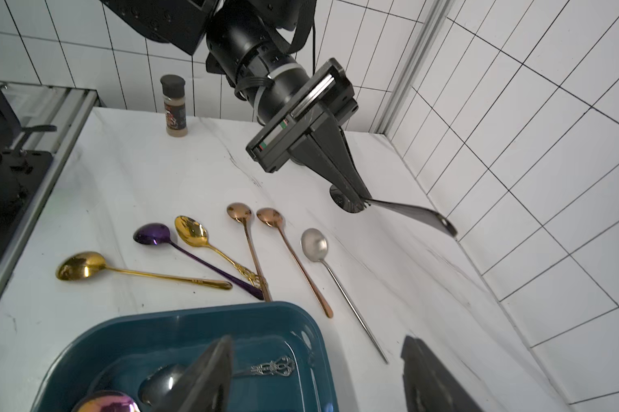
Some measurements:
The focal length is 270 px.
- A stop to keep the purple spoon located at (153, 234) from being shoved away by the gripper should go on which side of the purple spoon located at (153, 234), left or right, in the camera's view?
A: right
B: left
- B
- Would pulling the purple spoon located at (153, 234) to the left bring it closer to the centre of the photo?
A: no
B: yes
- A
